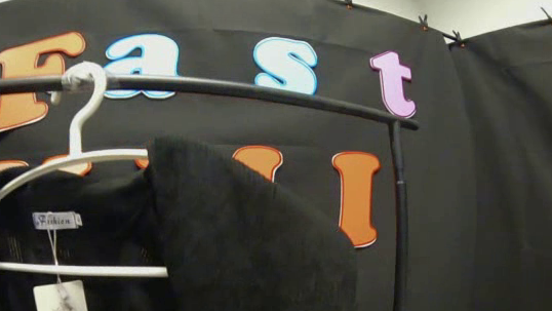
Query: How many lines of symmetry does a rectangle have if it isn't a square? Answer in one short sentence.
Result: It has two lines of symmetry.
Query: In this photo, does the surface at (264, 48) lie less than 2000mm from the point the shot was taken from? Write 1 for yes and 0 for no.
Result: 1
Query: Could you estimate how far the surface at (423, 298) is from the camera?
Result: 988mm
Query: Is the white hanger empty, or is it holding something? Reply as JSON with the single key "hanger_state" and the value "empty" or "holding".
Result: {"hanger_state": "holding"}
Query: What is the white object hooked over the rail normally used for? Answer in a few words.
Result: Hanging up clothes
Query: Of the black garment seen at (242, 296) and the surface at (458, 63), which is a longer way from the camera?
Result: the surface at (458, 63)
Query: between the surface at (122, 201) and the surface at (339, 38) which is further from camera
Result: the surface at (339, 38)
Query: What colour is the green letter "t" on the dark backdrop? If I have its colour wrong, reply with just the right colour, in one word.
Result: Purple
